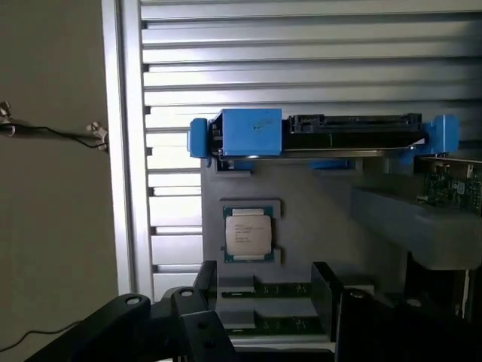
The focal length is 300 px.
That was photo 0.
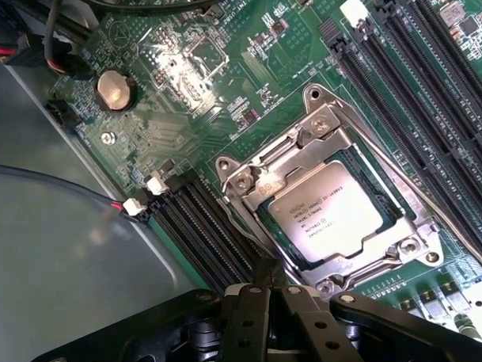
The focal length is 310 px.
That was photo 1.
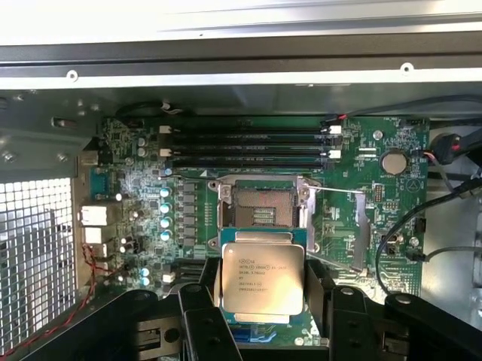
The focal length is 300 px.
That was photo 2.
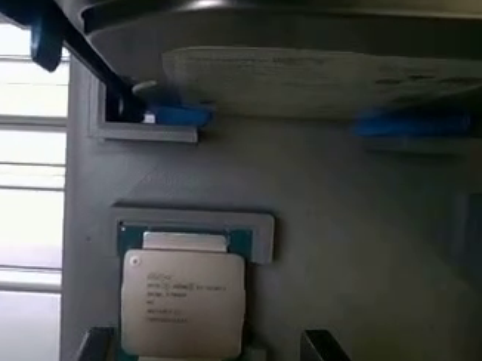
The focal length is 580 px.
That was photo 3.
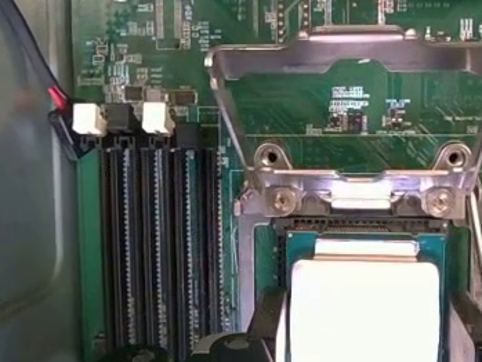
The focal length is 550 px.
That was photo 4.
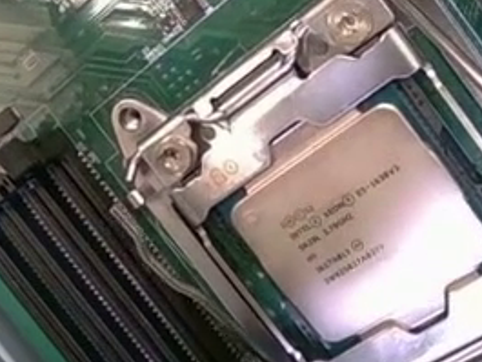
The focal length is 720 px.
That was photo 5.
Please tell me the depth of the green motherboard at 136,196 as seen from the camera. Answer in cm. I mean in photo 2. 29.1
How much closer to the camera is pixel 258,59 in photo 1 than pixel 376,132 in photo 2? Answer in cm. 11.8
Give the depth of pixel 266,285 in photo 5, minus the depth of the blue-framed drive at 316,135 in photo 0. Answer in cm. 3.1
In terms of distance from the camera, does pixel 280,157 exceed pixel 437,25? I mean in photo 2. yes
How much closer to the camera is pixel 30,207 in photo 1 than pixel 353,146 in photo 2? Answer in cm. 12.7
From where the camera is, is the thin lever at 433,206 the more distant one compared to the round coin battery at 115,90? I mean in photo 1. no
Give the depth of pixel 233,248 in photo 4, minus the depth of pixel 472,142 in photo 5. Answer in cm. 3.0
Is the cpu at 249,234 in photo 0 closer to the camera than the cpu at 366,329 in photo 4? no
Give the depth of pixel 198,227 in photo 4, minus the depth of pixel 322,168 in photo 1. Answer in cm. 3.2
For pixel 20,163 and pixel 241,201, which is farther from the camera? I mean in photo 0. pixel 20,163
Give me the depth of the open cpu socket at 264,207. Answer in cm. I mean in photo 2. 27.2
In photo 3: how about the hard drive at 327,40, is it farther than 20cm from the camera no
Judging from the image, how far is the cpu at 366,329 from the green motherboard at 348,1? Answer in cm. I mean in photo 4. 9.5
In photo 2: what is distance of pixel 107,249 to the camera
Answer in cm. 28.4
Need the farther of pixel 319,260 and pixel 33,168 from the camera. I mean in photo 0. pixel 33,168
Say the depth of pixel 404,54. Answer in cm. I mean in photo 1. 12.5
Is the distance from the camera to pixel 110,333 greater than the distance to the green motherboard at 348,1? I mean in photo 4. yes
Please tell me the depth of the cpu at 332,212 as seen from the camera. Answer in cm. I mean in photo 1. 14.7
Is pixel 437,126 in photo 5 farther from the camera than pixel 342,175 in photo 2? no
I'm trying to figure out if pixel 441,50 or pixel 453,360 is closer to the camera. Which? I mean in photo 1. pixel 453,360
